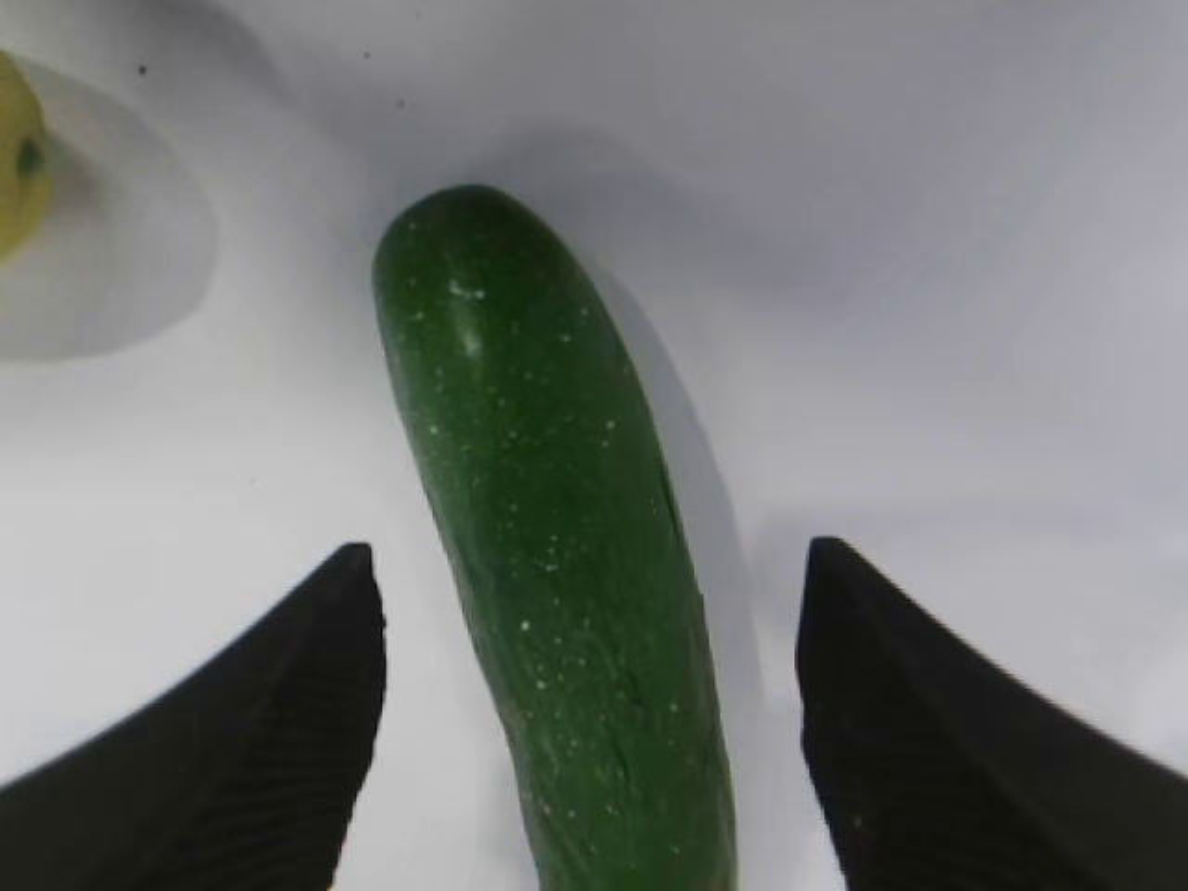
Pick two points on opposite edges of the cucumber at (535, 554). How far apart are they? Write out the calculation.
Actual size ≈ 4.0 cm
Opposite edges: (454, 579), (677, 513)
Size in the image = √((677 − 454)² + (579 − 513)²) = 233 px
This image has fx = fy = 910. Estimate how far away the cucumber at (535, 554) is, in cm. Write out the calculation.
Distance = focal length × actual size ÷ size in the image = 910 × 4.0 ÷ 233 = 15.6 cm
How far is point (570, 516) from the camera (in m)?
0.14
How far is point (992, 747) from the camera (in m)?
0.07
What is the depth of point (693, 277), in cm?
18.5
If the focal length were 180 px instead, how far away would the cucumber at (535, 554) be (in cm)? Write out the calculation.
Distance = focal length × actual size ÷ size in the image = 180 × 4.0 ÷ 233 = 3.1 cm
